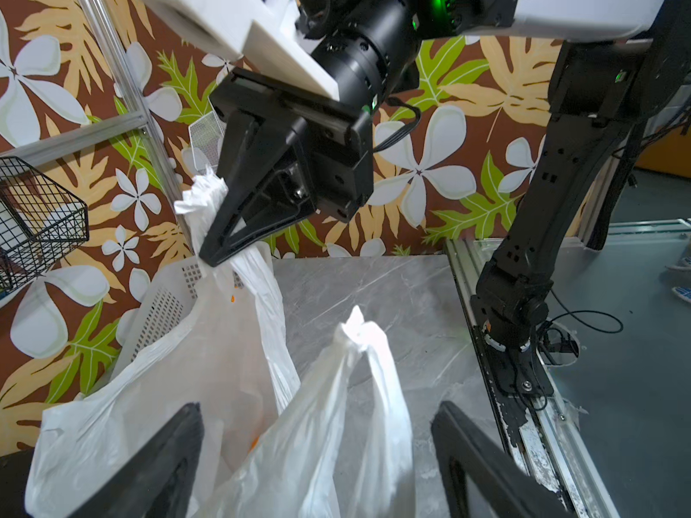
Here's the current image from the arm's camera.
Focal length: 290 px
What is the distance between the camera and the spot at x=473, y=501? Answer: 83 millimetres.
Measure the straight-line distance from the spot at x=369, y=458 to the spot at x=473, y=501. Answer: 28 millimetres.
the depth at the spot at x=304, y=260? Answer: 787 millimetres.
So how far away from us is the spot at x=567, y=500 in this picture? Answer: 367 millimetres.
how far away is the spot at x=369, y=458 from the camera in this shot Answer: 87 millimetres.
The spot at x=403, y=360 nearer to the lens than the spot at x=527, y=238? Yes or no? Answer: No.
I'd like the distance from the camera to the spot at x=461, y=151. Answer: 655 millimetres.
